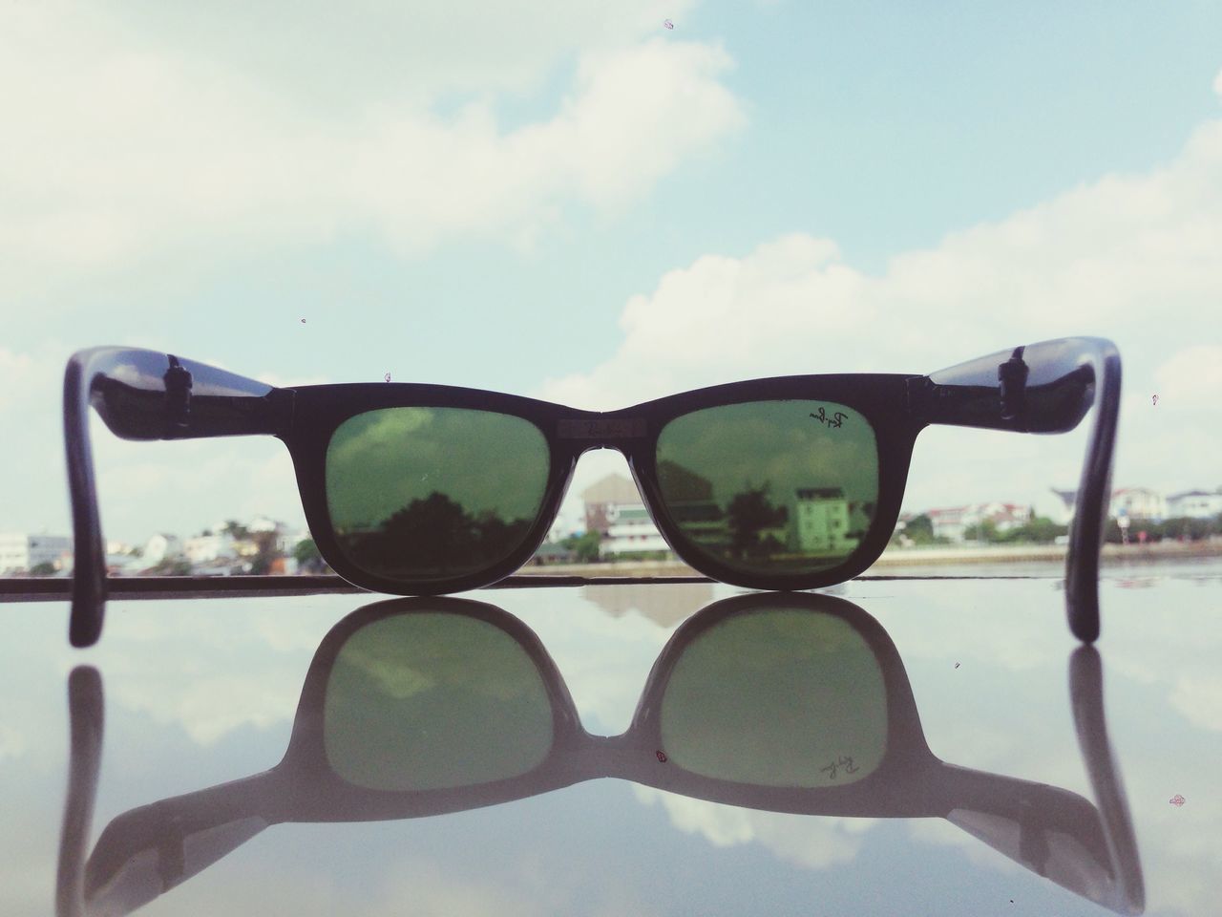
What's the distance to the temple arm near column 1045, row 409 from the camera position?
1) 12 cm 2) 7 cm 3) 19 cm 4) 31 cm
1
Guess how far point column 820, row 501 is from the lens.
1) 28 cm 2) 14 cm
2
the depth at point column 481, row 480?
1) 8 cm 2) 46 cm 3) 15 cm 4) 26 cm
3
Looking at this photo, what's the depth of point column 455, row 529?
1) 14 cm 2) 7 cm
1
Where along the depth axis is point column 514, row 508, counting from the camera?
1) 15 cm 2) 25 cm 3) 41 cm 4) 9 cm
1
